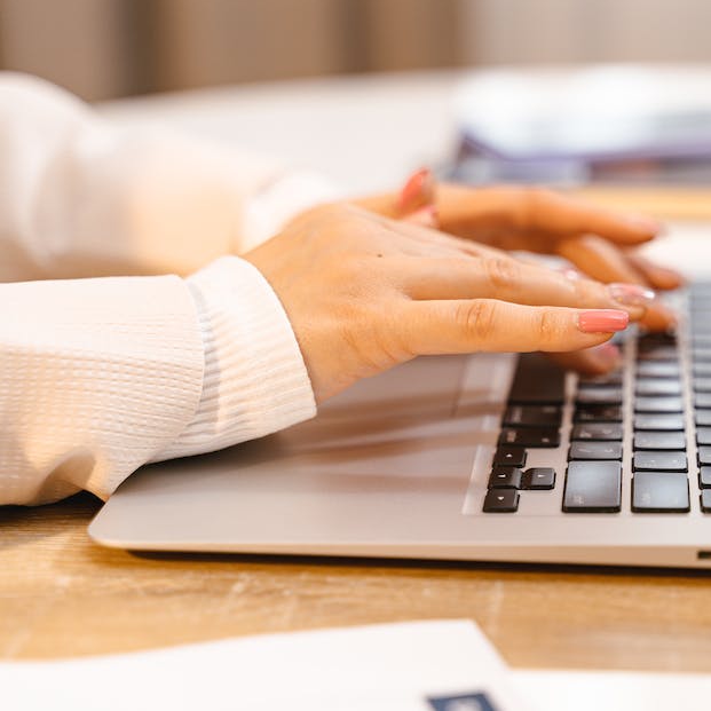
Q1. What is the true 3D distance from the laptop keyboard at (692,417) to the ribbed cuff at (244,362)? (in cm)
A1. 14.6 centimetres

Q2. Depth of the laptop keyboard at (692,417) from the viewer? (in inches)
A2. 23.3 inches

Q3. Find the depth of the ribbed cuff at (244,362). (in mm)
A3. 559 millimetres

